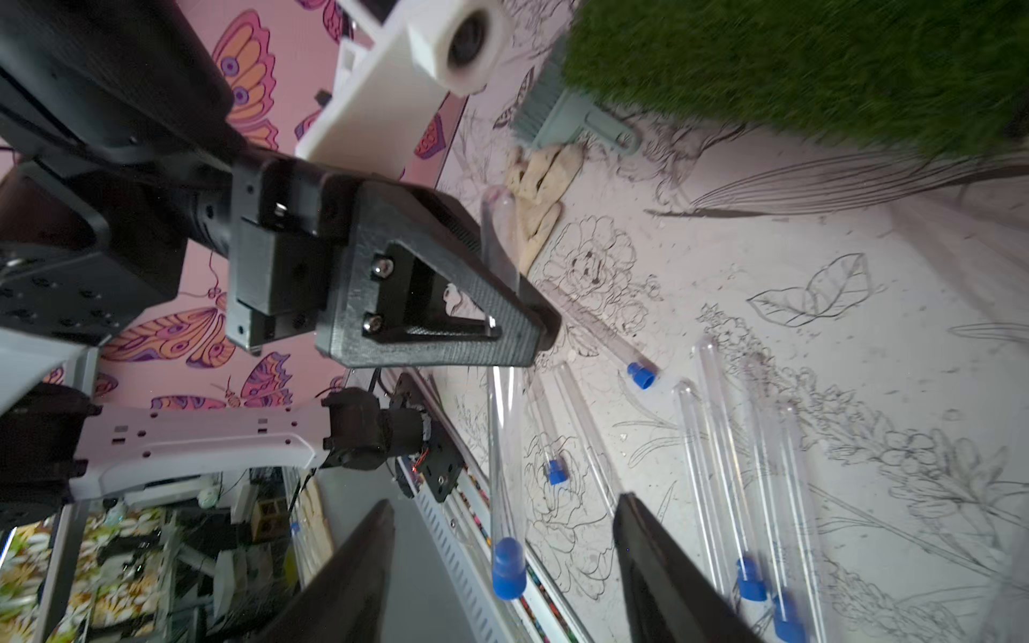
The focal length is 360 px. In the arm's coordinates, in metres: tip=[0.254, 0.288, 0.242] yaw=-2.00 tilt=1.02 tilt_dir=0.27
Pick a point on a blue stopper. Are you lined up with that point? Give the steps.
Blue stopper: at (509, 554)
Going straight down, the gripper lands at: (750, 455)
Error right in the image ≈ -0.047 m
Error up in the image ≈ -0.028 m
Image right, in the arm's axes = (cos(yaw), sin(yaw)) = (cos(-2.00), sin(-2.00)) = (-0.416, -0.909)
Image up, in the arm's axes = (-sin(yaw), cos(yaw)) = (0.909, -0.416)
Move = error right * image right + error up * image up = -0.047 * (-0.416, -0.909) + (-0.028) * (0.909, -0.416) = (-0.006, 0.054) m
New position = tip + move = (0.254, 0.288) + (-0.006, 0.054) = (0.248, 0.342) m
Length of the move = sqrt((-0.006)^2 + 0.054^2) = 0.054 m
Lined up (within 0.02 m)? 0.054 >= 0.02, so no
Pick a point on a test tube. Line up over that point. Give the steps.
Test tube: at (641, 369)
Going straight down, the gripper lands at: (750, 455)
Error right in the image ≈ -0.068 m
Error up in the image ≈ 0.060 m
Image right, in the arm's axes = (cos(yaw), sin(yaw)) = (cos(-2.00), sin(-2.00)) = (-0.416, -0.909)
Image up, in the arm's axes = (-sin(yaw), cos(yaw)) = (0.909, -0.416)
Move = error right * image right + error up * image up = -0.068 * (-0.416, -0.909) + 0.060 * (0.909, -0.416) = (0.083, 0.037) m
New position = tip + move = (0.254, 0.288) + (0.083, 0.037) = (0.337, 0.325) m
Length of the move = sqrt(0.083^2 + 0.037^2) = 0.091 m
Lined up already (within 0.02 m)? 0.091 >= 0.02, so no
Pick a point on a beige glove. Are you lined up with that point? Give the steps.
Beige glove: at (537, 181)
Going straight down, the gripper lands at: (750, 455)
Error right in the image ≈ -0.170 m
Error up in the image ≈ 0.270 m
Image right, in the arm's axes = (cos(yaw), sin(yaw)) = (cos(-2.00), sin(-2.00)) = (-0.416, -0.909)
Image up, in the arm's axes = (-sin(yaw), cos(yaw)) = (0.909, -0.416)
Move = error right * image right + error up * image up = -0.170 * (-0.416, -0.909) + 0.270 * (0.909, -0.416) = (0.316, 0.042) m
New position = tip + move = (0.254, 0.288) + (0.316, 0.042) = (0.570, 0.330) m
Length of the move = sqrt(0.316^2 + 0.042^2) = 0.319 m
Lined up (within 0.02 m)? 0.319 >= 0.02, so no
